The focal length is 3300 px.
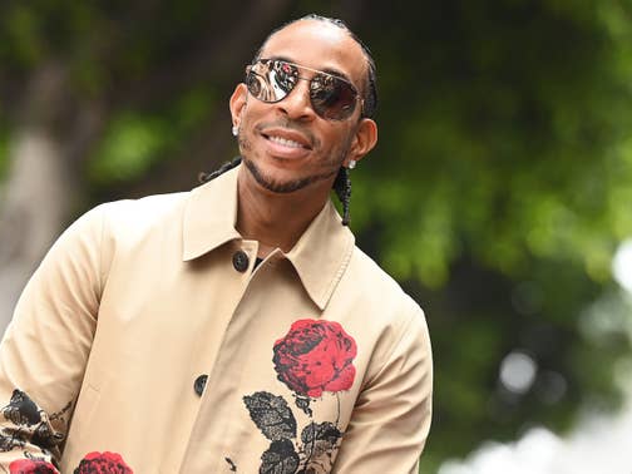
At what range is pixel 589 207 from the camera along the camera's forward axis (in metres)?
27.3

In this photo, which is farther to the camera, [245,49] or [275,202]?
[245,49]

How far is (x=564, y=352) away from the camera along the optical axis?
4258cm

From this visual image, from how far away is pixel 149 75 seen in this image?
2483 cm

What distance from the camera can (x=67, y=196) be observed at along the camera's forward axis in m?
24.2

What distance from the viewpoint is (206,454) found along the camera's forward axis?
18.9 ft

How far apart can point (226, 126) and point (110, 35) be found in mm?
1124

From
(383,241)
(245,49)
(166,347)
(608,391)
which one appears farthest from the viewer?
(608,391)

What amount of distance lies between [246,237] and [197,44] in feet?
59.9

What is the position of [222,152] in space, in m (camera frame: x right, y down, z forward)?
(-0.69, -0.62, 24.26)

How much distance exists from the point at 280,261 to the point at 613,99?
20525mm

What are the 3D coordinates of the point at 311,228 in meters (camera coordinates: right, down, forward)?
(-0.01, -0.02, 6.18)

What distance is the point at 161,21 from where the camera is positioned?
2542cm

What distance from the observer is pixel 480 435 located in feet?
133

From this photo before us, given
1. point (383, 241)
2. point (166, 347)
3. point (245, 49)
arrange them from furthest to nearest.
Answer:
point (383, 241) → point (245, 49) → point (166, 347)

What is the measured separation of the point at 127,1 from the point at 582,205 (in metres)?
5.07

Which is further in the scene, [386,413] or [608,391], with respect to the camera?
[608,391]

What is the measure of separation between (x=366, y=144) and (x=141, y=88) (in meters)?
18.4

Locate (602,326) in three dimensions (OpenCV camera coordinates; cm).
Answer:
(374, 117, 4318)

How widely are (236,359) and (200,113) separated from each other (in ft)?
77.0

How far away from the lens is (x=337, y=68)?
6.00m

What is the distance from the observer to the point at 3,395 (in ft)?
19.0

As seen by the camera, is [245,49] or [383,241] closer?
[245,49]
